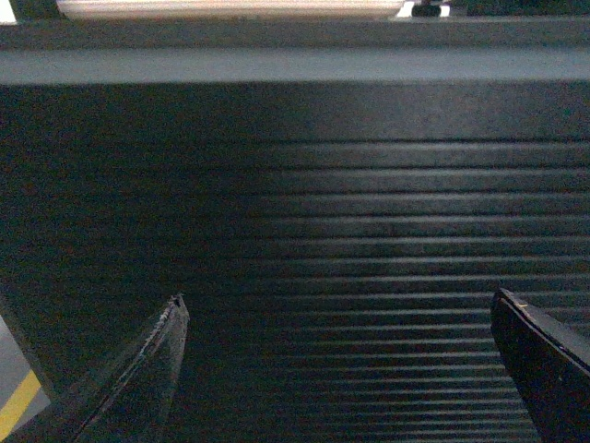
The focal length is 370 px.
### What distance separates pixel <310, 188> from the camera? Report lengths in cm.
Around 30 cm

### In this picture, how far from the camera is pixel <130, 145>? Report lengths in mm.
Around 280 mm

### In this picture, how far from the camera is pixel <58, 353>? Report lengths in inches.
Around 15 in

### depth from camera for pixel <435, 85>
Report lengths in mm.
Around 261 mm

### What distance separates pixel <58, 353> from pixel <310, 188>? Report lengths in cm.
Around 31 cm

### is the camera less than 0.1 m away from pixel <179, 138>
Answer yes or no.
No

